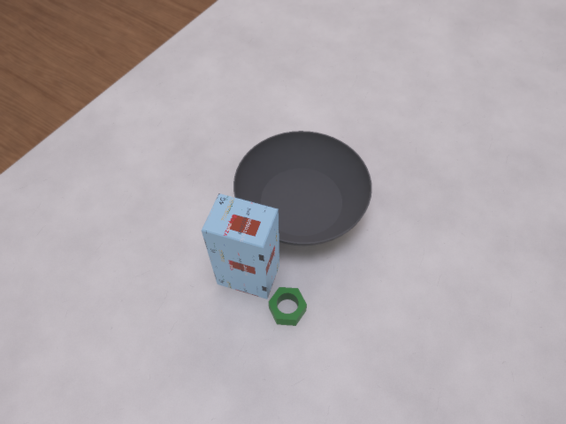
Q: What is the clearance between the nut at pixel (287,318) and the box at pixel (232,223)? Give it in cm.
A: 0.5 centimeters
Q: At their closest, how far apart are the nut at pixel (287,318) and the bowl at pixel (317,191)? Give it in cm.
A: 3.3 centimeters
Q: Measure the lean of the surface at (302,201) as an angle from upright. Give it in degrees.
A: 90 deg
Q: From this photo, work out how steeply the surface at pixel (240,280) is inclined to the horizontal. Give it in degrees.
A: 90 deg
